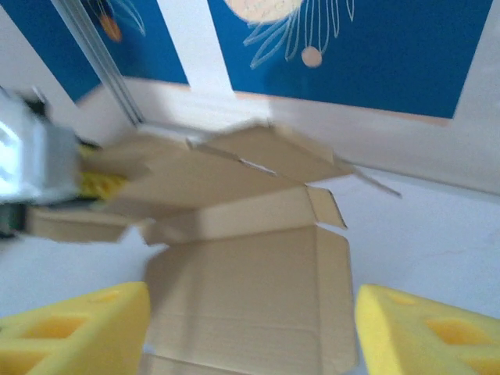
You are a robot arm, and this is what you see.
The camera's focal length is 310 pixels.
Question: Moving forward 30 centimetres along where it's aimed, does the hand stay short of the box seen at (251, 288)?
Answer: Nope.

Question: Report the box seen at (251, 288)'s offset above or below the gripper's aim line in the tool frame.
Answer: Down by 20.8 centimetres.

